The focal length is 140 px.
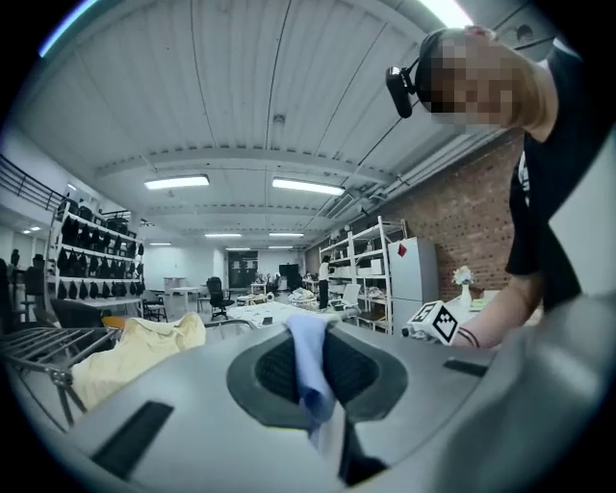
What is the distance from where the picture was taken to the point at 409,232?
7.809 feet

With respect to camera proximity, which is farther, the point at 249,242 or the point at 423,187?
the point at 249,242

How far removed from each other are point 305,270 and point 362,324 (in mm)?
3520

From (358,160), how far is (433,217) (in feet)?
5.11

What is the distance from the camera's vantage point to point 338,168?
2.14m

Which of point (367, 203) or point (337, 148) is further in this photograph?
point (367, 203)

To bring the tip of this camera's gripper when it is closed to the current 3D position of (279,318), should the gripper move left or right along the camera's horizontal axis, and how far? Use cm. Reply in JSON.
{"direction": "left", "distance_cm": 27.5}

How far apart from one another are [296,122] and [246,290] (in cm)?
521.2

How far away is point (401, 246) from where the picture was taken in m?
1.91

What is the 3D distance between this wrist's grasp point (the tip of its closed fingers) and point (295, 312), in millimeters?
1374

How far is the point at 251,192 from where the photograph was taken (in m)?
2.97

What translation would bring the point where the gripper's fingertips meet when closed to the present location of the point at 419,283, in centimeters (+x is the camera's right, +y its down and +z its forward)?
(143.1, 42.3, 151.2)

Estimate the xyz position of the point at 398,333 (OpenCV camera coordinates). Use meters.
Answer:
(1.371, 1.333, 1.840)

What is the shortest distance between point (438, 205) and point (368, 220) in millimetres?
1818

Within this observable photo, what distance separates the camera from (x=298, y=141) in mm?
1757

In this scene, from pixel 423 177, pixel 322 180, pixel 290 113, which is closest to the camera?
pixel 290 113

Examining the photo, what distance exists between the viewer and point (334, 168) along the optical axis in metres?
2.12

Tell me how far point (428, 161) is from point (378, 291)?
7.473ft

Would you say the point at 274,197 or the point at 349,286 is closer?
the point at 349,286

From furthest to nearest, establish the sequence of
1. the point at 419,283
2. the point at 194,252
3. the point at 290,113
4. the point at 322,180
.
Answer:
the point at 194,252 → the point at 322,180 → the point at 419,283 → the point at 290,113

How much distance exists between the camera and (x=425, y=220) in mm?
2044

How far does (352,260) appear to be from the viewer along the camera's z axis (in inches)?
123.20

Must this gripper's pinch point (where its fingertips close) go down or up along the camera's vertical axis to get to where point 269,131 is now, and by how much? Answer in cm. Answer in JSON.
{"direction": "up", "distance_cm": 155.6}

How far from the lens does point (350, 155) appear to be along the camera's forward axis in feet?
6.75

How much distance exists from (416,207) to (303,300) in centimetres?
266.1

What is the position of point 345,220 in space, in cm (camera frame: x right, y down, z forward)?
(107.3, -84.9, 434.5)

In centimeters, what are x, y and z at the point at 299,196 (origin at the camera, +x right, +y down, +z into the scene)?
(-24.8, -121.5, 335.2)
